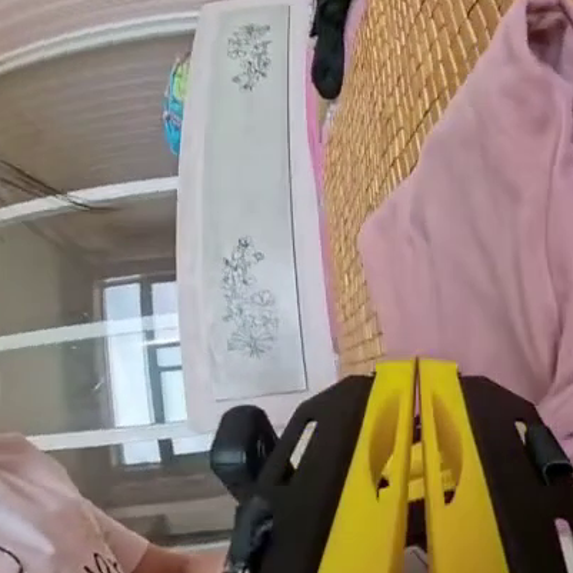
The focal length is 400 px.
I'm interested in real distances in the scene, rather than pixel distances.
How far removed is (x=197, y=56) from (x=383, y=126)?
1.438m

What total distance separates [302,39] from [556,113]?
1.793m

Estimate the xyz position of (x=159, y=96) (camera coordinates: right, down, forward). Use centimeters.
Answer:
(-70.7, -98.7, 201.8)

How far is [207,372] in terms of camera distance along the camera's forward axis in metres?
1.424

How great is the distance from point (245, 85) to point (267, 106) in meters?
0.159

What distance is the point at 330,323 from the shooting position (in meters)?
1.386

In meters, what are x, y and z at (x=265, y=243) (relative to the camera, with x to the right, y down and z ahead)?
(-0.081, -0.156, 1.490)

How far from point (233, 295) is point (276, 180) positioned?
455 millimetres

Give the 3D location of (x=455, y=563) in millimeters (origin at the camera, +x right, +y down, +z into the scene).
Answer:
(26, 47, 52)

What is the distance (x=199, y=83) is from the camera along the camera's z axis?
5.480 feet

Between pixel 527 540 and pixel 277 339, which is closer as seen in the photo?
pixel 527 540

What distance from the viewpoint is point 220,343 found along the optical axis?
143.7 cm

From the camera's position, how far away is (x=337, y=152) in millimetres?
1092

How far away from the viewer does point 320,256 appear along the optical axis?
4.802ft

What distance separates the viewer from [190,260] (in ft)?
4.946

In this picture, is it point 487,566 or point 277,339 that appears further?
point 277,339

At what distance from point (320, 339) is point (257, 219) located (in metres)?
0.500

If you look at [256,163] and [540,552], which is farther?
[256,163]

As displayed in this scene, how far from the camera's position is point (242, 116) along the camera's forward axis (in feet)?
5.280

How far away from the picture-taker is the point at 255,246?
4.892 feet

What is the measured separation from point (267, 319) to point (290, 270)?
19.1 centimetres
